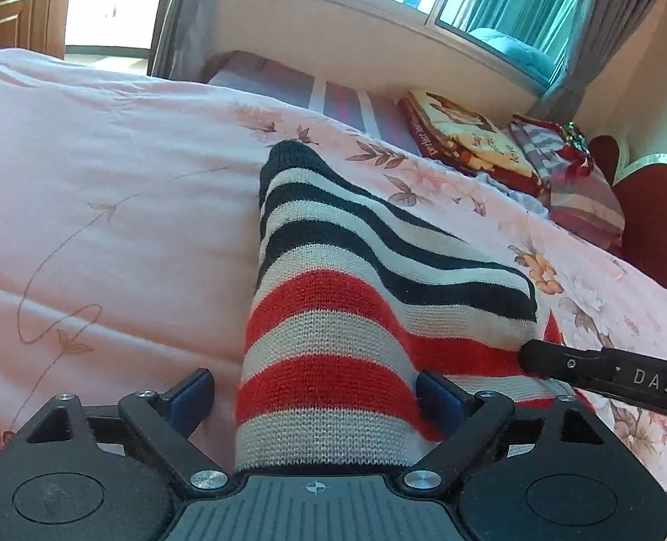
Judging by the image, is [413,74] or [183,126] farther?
[413,74]

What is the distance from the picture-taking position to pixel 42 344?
0.348 feet

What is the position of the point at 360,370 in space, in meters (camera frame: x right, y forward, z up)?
(0.008, 0.103, -0.029)

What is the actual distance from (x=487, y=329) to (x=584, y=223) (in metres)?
1.406

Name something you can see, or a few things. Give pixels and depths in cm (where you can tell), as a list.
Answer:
- red heart-shaped headboard (652, 223)
- pink flowered quilt (97, 193): 16.8 cm
- small knitted garment (341, 291)

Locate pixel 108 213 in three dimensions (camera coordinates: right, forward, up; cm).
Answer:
(-11.7, 16.3, 3.2)

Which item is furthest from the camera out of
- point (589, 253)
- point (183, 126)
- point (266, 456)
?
point (589, 253)

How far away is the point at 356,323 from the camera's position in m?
0.115

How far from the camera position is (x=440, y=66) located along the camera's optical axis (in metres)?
1.499

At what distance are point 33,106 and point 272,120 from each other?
210 mm

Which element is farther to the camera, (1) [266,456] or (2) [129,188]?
(2) [129,188]

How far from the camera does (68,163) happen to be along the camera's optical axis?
0.573ft

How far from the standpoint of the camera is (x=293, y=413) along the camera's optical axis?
0.306 ft

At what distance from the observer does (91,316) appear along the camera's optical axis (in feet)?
0.408

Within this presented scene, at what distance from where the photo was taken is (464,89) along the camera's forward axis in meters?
1.566

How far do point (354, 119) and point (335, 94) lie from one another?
26.6cm

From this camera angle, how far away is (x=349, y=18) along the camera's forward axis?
1345mm

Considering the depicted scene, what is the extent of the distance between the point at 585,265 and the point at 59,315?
0.473 m
